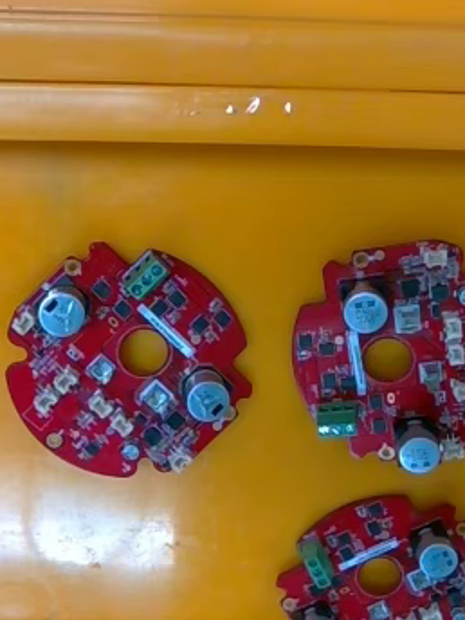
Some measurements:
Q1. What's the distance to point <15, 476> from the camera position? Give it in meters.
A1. Roughly 0.301 m

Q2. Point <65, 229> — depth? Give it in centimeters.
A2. Roughly 26.4 cm

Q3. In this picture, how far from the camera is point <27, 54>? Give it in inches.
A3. Roughly 7.3 in

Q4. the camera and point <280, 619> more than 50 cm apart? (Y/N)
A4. N

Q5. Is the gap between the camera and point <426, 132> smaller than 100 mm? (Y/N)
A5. N

